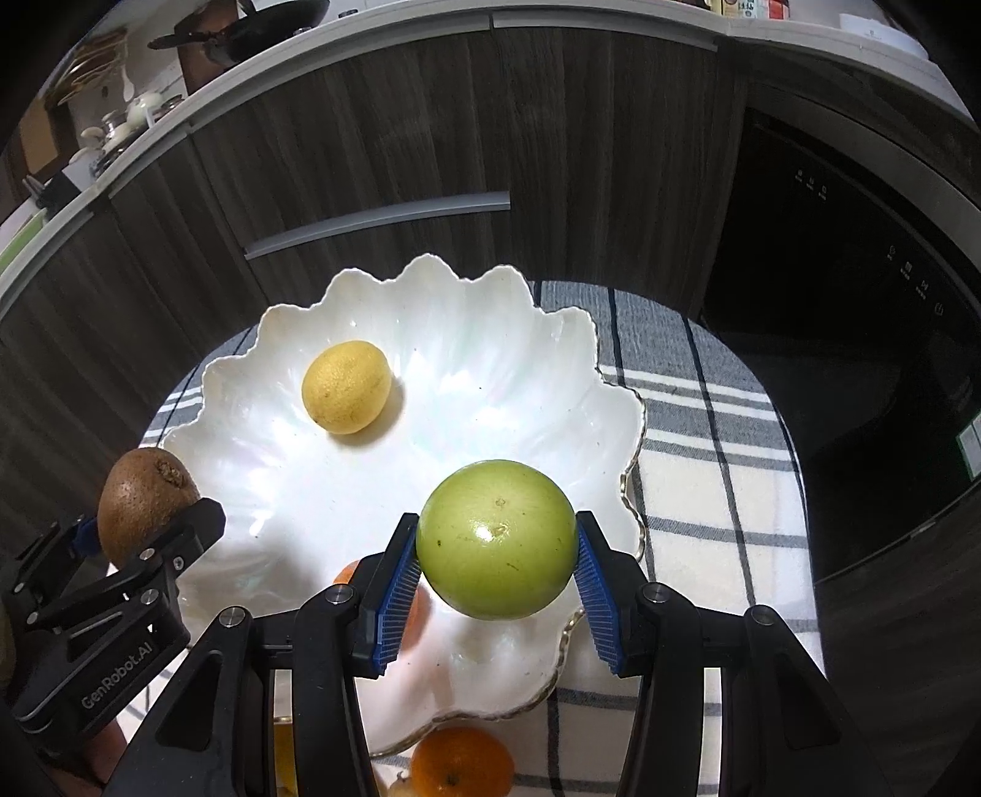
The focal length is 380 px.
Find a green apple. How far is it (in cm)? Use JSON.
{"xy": [495, 537], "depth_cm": 8.8}
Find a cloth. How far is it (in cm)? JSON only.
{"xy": [717, 488], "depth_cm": 20.1}
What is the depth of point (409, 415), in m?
0.247
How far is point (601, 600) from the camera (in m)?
0.078
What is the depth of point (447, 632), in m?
0.162
